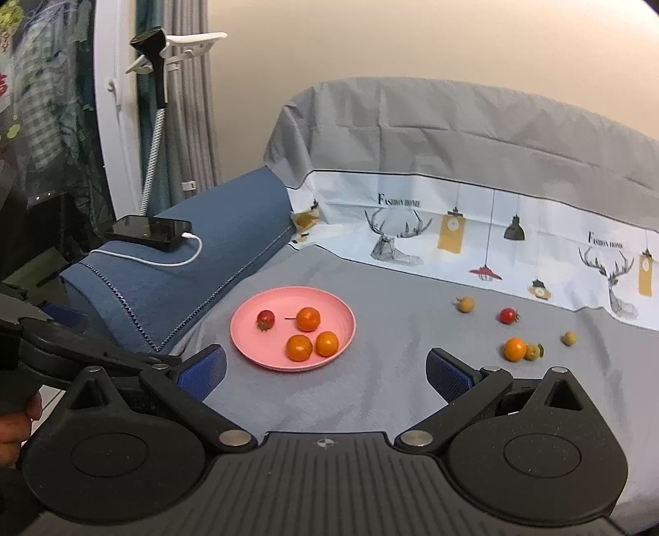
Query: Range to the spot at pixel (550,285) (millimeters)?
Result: 590mm
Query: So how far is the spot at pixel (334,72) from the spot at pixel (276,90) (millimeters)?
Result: 224mm
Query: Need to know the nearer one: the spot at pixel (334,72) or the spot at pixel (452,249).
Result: the spot at pixel (452,249)
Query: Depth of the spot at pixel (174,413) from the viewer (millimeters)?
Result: 65mm
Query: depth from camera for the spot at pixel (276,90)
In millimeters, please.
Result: 940mm
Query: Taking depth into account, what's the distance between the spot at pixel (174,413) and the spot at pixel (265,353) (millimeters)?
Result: 401mm
